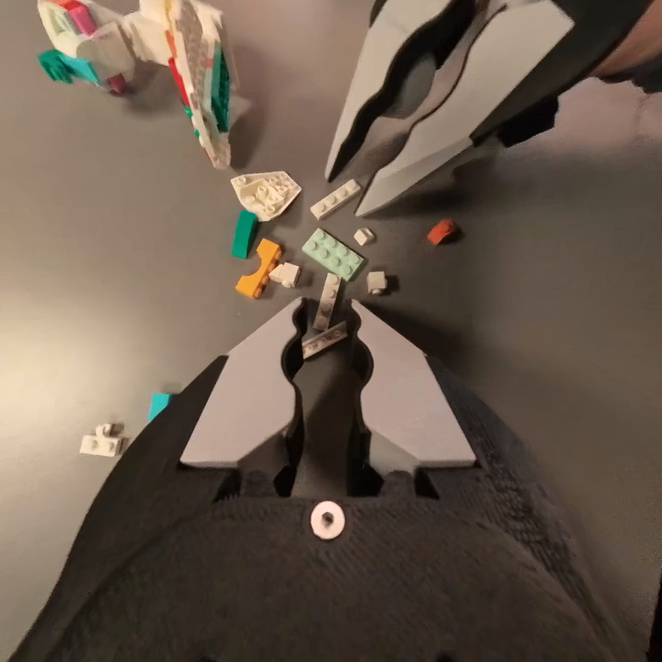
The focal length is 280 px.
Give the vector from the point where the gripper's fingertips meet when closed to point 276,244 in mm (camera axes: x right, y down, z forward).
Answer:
(-30, -32, 0)

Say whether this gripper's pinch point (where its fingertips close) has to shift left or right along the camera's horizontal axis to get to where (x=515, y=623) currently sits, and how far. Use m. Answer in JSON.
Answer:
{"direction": "right", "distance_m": 0.026}

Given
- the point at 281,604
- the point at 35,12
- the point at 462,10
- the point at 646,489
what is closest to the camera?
the point at 281,604

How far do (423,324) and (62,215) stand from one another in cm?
21.2

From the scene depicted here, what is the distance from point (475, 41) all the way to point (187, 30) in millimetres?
116

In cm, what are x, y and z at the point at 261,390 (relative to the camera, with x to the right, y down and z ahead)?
(-2.1, 1.7, 8.2)

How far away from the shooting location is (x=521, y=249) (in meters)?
0.17

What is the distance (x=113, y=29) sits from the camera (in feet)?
0.48

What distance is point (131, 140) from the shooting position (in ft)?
0.55

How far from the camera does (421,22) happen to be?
116 mm

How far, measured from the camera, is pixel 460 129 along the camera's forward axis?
0.390 ft

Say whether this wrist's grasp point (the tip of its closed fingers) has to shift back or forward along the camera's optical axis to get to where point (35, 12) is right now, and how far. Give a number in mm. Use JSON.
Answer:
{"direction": "forward", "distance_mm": 27}

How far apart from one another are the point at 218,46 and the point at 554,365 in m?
0.25

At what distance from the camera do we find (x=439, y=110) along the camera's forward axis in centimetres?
12.0

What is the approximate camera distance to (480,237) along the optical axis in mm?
169

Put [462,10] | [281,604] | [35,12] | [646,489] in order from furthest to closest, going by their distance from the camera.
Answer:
1. [35,12]
2. [646,489]
3. [462,10]
4. [281,604]

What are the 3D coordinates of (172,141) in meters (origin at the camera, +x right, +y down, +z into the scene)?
(-0.096, -0.115, 0.168)

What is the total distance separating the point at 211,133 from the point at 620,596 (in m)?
0.30

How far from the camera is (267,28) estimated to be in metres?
0.19

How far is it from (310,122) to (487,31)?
0.10 metres

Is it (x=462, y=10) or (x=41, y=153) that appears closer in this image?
(x=462, y=10)

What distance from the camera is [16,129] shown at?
16.4cm

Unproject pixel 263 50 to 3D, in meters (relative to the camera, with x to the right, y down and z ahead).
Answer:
(-0.045, -0.186, 0.185)

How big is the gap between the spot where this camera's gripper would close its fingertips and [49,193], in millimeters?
172

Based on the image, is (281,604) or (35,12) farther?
(35,12)

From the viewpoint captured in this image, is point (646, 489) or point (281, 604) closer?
point (281, 604)

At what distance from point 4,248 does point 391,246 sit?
21.3 centimetres
